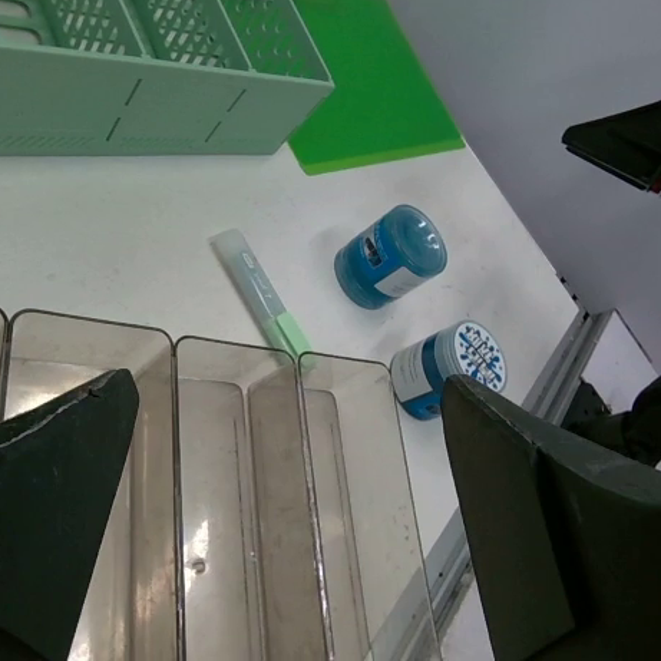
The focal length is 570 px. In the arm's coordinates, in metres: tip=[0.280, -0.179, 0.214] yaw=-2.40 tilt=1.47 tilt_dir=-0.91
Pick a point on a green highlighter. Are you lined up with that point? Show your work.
Green highlighter: pixel (283, 334)
Going straight down, the gripper lands at: (72, 521)
Offset right in the picture ~ 0.113 m
Offset up in the picture ~ 0.142 m
Picture right, in the arm's axes = (cos(yaw), sin(yaw)) = (cos(-2.40), sin(-2.40)) = (-0.737, -0.675)
Picture up, in the arm's axes = (-sin(yaw), cos(yaw)) = (0.675, -0.737)
Move = offset right * picture right + offset up * picture up = 0.113 * (-0.737, -0.675) + 0.142 * (0.675, -0.737) = (0.013, -0.181) m
New position = tip + move = (0.280, -0.179) + (0.013, -0.181) = (0.293, -0.360) m
Distance to move = sqrt(0.013**2 + (-0.181)**2) = 0.181 m
Lined up (within 0.02 m)? 0.181 >= 0.02, so no
